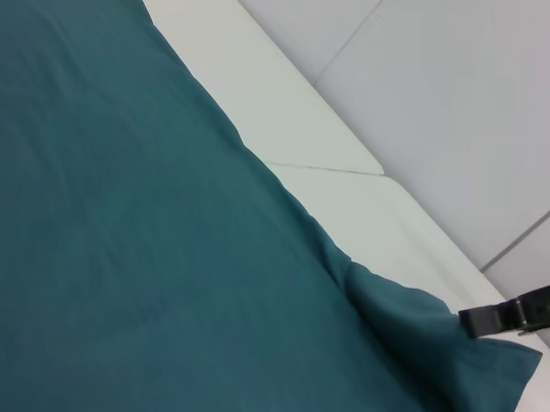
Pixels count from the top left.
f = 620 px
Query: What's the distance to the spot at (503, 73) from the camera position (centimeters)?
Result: It's about 78.9 cm away.
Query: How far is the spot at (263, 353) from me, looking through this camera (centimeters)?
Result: It's about 41.5 cm away.
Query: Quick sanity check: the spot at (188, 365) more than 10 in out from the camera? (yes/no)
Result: Yes
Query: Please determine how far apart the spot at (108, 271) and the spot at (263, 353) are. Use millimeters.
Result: About 117 mm.
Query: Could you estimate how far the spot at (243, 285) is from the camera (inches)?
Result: 18.0 in from the camera.
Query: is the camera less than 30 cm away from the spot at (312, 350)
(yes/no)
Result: No
